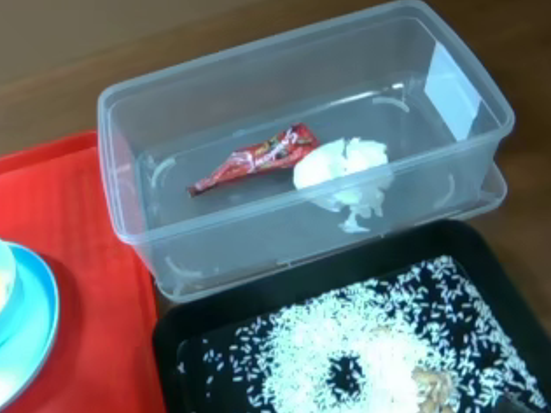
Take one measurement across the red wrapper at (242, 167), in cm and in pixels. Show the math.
Physical size ~ 13.1 cm
Endpoints: (190, 191), (313, 136)
Apparent size = sqrt((313 - 190)**2 + (191 - 136)**2) = 135 px
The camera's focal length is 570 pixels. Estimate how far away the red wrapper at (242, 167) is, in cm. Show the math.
Distance from the camera = focal length * physical size / apparent size = 570 * 13.1 / 135 = 55.3 cm
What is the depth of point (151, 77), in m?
0.526
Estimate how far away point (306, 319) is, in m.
0.464
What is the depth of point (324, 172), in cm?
49.7
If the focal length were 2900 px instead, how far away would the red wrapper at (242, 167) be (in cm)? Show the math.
Distance from the camera = focal length * physical size / apparent size = 2900 * 13.1 / 135 = 281.4 cm
